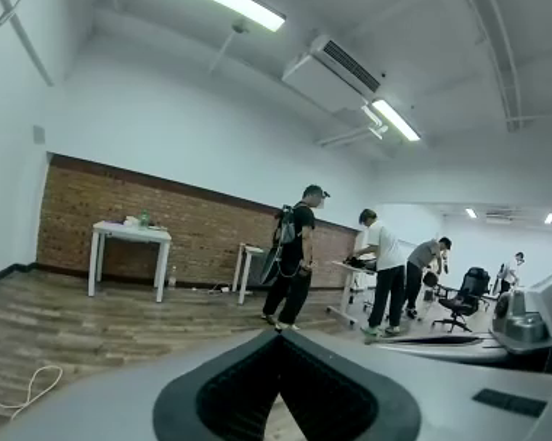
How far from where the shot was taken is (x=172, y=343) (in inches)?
61.00

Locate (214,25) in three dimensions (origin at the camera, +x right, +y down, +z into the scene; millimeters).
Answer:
(-738, -2346, 2092)

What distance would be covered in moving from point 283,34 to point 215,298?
3.417 meters

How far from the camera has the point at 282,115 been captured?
3465mm

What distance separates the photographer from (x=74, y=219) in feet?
6.974

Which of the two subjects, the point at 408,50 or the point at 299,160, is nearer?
the point at 408,50

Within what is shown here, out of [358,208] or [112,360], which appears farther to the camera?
[358,208]

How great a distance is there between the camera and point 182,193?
2.843 m

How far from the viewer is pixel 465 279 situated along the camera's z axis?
10.034 feet

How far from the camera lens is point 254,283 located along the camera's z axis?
350.7cm

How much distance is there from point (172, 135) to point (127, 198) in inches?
38.52

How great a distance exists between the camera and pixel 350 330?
2.577m

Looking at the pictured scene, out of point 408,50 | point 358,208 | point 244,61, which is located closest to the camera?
point 408,50

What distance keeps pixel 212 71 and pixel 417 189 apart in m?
4.194

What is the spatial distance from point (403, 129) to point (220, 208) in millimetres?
2953

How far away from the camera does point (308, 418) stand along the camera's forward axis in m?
0.069

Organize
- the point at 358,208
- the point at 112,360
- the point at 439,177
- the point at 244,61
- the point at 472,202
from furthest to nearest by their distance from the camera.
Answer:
the point at 358,208 → the point at 439,177 → the point at 472,202 → the point at 244,61 → the point at 112,360

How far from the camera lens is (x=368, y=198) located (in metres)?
4.836

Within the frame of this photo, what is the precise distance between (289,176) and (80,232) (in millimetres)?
3108

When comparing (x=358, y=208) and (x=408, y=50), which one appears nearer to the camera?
(x=408, y=50)

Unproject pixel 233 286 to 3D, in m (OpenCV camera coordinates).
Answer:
(-0.655, 1.011, 3.253)

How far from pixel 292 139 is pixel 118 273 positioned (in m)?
3.286

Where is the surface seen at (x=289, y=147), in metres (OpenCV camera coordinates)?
(0.230, -1.231, 3.585)
